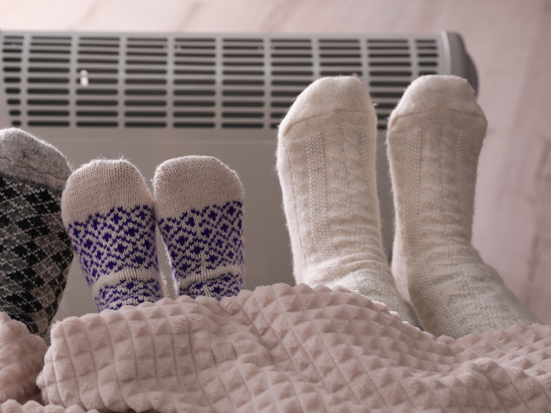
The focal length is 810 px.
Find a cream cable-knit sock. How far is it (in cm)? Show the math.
Pixel: (443, 210)
Opposite edges: (423, 78), (460, 336)
Apparent size = √((460 − 423)² + (336 − 78)²) = 261 px
Real size ≈ 26.6 cm
Depth = focal length × real size / apparent size = 810 × 26.6 / 261 = 82.6 cm
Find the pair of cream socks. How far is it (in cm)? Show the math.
Pixel: (419, 201)
Opposite edges: (315, 82), (476, 331)
Apparent size = √((476 − 315)² + (331 − 82)²) = 297 px
Real size ≈ 30.2 cm
Depth = focal length × real size / apparent size = 810 × 30.2 / 297 = 82.4 cm
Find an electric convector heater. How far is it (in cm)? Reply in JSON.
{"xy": [192, 109], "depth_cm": 89.5}
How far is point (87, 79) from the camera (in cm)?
89.6
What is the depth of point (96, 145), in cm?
89.8
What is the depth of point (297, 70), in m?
0.905
